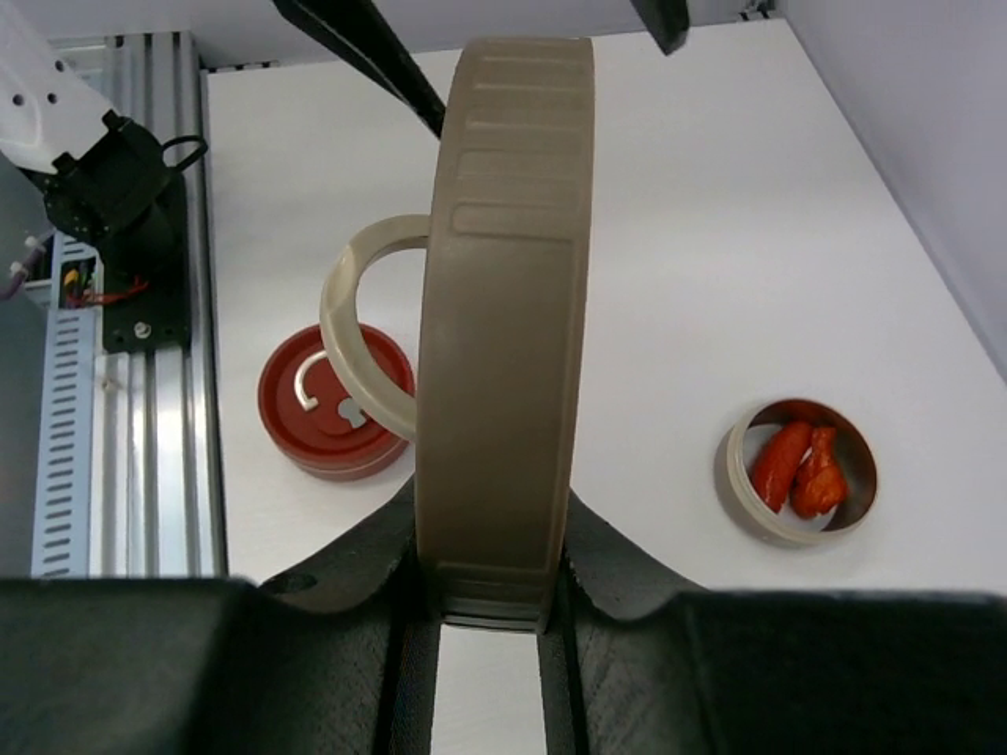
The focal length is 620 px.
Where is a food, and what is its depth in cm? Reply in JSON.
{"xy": [774, 471], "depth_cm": 48.7}
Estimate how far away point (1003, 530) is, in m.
0.51
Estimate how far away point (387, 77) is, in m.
0.14
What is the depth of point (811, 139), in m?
0.69
